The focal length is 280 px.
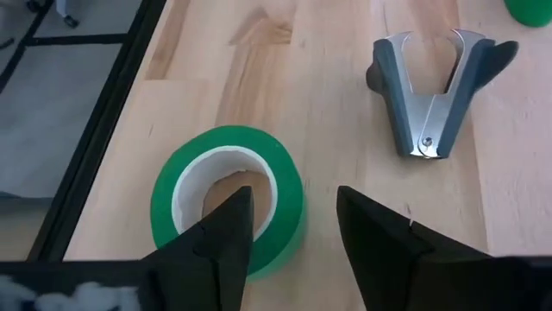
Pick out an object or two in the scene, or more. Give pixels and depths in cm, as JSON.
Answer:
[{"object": "grey stapler remover", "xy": [429, 99], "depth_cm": 11.3}, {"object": "green tape roll", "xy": [288, 200], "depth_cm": 9.8}]

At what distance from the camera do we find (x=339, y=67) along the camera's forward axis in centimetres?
14.2

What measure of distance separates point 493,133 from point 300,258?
96 millimetres

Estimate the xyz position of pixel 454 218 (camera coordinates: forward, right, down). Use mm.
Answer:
(107, 69, 24)

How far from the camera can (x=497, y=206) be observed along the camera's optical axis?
0.348 feet

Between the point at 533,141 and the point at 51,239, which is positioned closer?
the point at 533,141

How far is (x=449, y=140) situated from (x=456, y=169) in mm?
13

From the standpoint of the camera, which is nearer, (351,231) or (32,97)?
(351,231)

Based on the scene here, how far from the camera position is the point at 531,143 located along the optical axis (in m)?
0.11

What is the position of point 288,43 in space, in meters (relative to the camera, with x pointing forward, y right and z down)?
(0.154, 0.008, -0.061)

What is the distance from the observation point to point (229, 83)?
15.1cm

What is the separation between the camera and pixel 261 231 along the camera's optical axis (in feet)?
0.31

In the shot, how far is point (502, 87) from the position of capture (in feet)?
0.40

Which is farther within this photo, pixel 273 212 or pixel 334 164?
pixel 334 164

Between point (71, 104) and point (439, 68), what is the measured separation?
3.575 ft

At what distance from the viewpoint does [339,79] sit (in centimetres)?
14.0

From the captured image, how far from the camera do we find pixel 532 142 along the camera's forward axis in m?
0.11

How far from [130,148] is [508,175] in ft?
0.56
